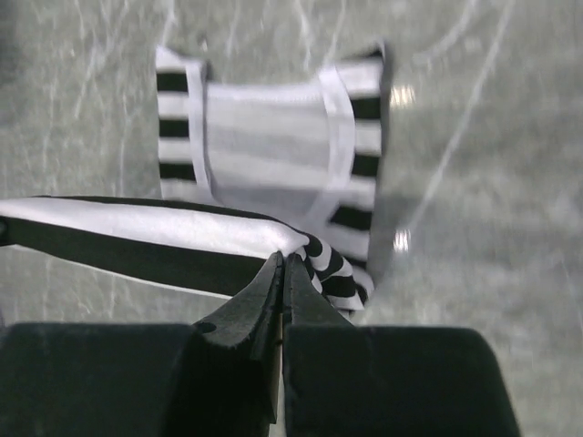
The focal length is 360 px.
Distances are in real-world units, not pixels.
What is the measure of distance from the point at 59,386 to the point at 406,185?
0.234m

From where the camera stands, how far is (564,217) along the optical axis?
204 millimetres

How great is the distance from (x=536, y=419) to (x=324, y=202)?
0.206m

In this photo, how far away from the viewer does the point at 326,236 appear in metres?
0.277

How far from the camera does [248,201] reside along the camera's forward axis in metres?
0.307

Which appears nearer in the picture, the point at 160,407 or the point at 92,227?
the point at 160,407

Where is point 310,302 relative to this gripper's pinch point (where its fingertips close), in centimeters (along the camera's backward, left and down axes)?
(5.8, -0.8, 0.4)

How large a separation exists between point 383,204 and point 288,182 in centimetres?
7.7

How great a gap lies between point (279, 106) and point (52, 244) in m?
0.176

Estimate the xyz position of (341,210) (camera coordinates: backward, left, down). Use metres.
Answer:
(-0.268, -0.032, -0.004)

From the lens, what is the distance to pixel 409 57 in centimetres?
22.2

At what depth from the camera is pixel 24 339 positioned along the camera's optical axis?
33mm

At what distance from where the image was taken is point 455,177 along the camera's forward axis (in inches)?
8.92

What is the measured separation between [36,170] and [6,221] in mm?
292

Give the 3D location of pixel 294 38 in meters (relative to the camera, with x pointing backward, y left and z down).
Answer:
(-0.254, 0.003, -0.127)

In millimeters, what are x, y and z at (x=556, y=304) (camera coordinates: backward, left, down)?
(-217, -157, 54)

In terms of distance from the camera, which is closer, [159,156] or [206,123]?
[206,123]

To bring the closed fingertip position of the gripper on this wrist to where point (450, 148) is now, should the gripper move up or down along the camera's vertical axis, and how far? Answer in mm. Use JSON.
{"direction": "up", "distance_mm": 61}

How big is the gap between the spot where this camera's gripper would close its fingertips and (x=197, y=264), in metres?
0.052

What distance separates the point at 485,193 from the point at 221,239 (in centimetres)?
16.3

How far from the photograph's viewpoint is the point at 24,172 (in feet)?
1.530

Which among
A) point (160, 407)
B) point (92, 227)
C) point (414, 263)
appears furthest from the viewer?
point (414, 263)

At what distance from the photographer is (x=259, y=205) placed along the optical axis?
0.302 meters

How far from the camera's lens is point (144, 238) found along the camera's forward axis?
18.1cm

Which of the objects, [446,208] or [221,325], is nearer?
[221,325]

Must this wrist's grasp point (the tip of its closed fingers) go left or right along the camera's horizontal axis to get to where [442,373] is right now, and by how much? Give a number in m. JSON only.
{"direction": "right", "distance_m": 0.018}

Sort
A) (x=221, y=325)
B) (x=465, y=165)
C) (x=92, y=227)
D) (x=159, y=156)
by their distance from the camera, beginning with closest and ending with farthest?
(x=221, y=325)
(x=92, y=227)
(x=465, y=165)
(x=159, y=156)
